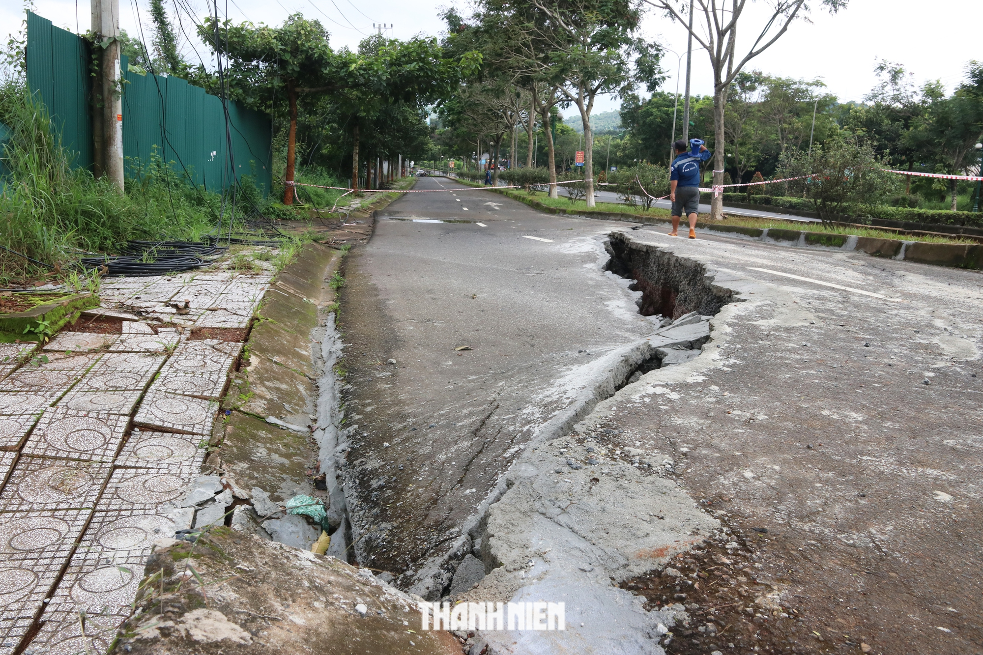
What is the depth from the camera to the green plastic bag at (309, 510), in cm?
277.1
